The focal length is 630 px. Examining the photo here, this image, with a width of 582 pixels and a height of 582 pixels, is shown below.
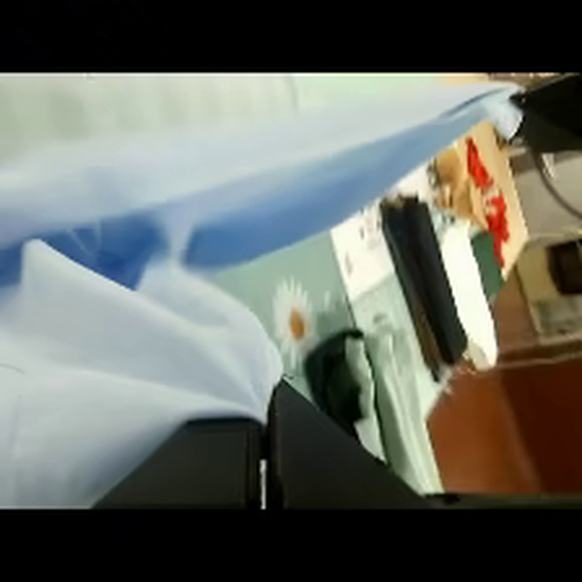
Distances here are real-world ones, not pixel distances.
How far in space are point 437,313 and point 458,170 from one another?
579 millimetres

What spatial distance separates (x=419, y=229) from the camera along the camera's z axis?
129.7cm

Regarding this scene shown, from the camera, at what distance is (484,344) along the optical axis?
4.706 feet

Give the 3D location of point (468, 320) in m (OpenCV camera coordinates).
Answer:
(0.447, 0.045, 1.407)

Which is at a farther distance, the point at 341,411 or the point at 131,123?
the point at 341,411

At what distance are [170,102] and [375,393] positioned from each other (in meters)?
0.444

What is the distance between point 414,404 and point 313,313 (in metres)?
0.193

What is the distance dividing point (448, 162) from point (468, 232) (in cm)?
20.1

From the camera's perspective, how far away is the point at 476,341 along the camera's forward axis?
139.7 centimetres

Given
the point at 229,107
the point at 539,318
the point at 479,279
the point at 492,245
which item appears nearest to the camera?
the point at 229,107

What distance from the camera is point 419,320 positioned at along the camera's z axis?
123.3 cm

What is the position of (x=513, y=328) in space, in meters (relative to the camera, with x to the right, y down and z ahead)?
(1.550, 0.177, 3.993)

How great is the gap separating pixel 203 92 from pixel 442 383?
764mm

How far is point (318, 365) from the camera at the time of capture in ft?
2.757

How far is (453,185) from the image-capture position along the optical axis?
65.37 inches

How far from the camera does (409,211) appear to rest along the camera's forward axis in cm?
130.1

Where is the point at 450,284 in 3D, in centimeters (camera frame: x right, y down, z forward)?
(39.5, -3.6, 137.1)

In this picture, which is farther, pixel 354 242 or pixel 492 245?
pixel 492 245

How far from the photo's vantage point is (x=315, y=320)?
0.869 metres

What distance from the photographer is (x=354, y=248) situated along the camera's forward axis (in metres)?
1.047

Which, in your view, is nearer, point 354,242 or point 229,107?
point 229,107

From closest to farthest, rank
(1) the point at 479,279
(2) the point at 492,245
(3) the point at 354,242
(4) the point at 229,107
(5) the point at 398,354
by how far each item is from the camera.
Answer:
(4) the point at 229,107
(5) the point at 398,354
(3) the point at 354,242
(1) the point at 479,279
(2) the point at 492,245

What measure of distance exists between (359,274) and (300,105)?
0.948 feet
